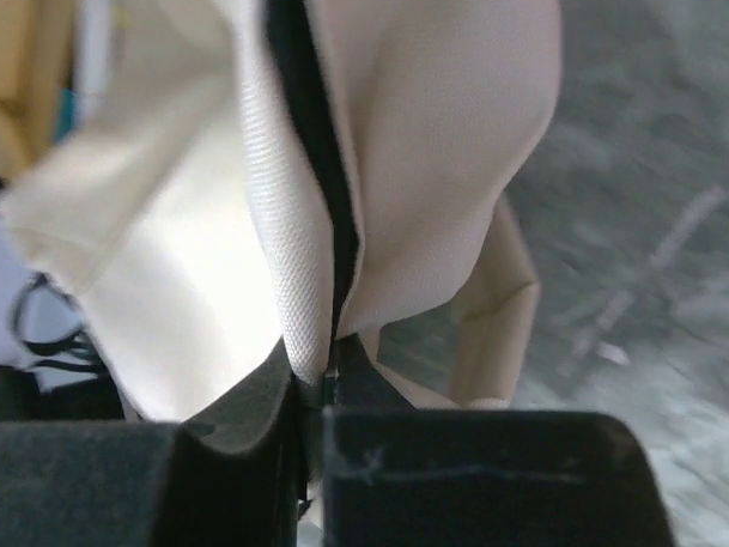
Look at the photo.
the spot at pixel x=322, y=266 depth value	0.102 m
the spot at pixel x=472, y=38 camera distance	0.115 m
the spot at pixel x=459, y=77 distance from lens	0.116 m
